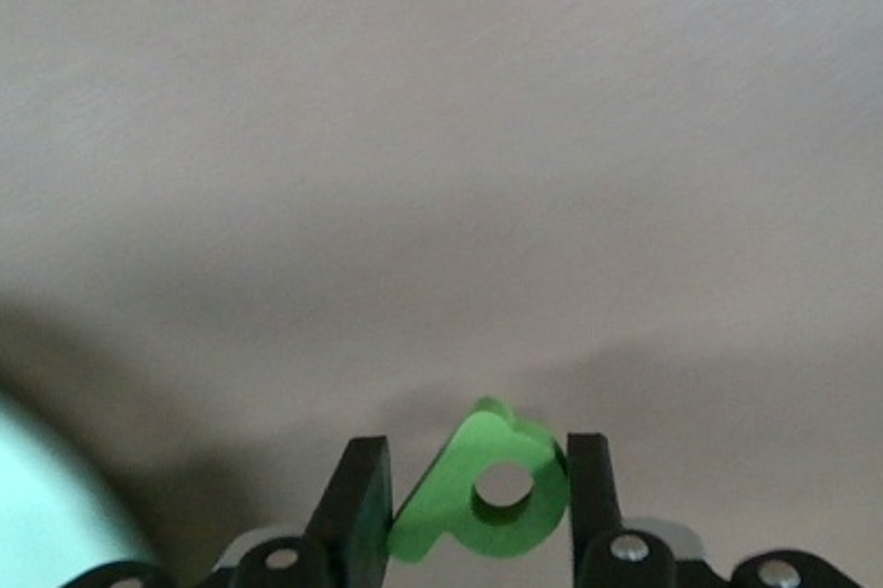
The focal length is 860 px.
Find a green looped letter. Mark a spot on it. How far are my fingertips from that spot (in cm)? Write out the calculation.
Where the fingertips would meet: at (475, 480), depth ≈ 16.4 cm
Green looped letter: at (447, 507), depth ≈ 14.7 cm
Forward = object depth - fingertip depth = 14.7 - 16.4 = -1.7 cm
Right of the fingertips ≈ -0.4 cm
Down from the fingertips ≈ -0.2 cm
Total distance = √(forward² + right² + down²) = √((-1.7)² + (-0.4)² + (-0.2)²) = 1.8 cm
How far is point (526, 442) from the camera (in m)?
0.146
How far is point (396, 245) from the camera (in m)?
0.195
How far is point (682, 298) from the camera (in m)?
0.194
